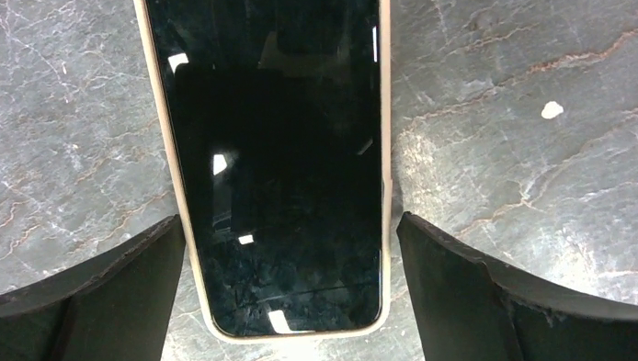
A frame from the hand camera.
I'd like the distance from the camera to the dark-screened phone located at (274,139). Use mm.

133 millimeters.

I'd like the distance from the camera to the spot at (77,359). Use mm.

73 millimeters.

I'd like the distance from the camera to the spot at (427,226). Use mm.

132 millimeters.

